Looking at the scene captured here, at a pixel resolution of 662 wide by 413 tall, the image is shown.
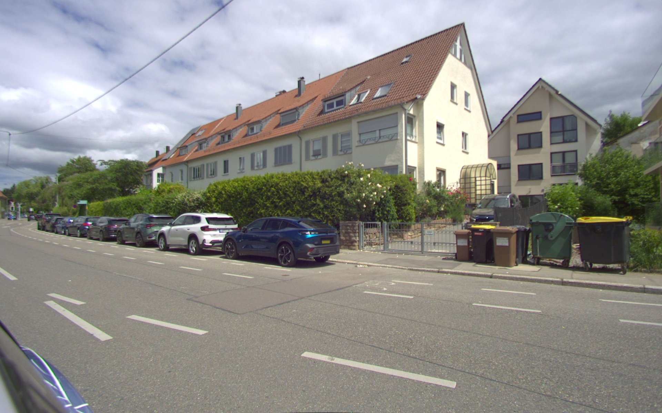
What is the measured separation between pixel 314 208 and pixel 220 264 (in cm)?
482

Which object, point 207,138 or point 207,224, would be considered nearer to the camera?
point 207,224

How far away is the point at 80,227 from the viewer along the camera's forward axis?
941 inches

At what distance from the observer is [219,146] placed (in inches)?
1433

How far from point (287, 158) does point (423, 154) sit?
12028 mm

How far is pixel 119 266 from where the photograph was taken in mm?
10175

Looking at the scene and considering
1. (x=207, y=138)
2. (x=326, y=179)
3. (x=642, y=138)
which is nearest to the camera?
(x=326, y=179)

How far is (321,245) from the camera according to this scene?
10.1 meters

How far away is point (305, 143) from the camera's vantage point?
86.5 feet

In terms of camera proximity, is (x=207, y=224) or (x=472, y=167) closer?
(x=207, y=224)

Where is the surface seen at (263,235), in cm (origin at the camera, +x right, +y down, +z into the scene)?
(-199, 93, 1095)

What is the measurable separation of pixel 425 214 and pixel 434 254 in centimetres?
716

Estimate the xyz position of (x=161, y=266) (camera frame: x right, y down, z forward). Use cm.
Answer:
(-487, 177, 1018)

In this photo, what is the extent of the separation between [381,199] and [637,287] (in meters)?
8.40

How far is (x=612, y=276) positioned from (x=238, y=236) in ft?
33.6

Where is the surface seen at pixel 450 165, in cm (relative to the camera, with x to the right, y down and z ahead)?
(795, -250, 2198)

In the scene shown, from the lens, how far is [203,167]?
37543 mm

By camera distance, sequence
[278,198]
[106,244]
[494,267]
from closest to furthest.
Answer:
[494,267] → [278,198] → [106,244]

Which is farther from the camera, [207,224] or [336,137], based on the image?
[336,137]

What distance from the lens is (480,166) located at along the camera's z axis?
22.7 m

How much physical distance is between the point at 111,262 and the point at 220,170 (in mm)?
24788

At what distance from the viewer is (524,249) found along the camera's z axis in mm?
9713

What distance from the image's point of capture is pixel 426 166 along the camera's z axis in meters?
19.7
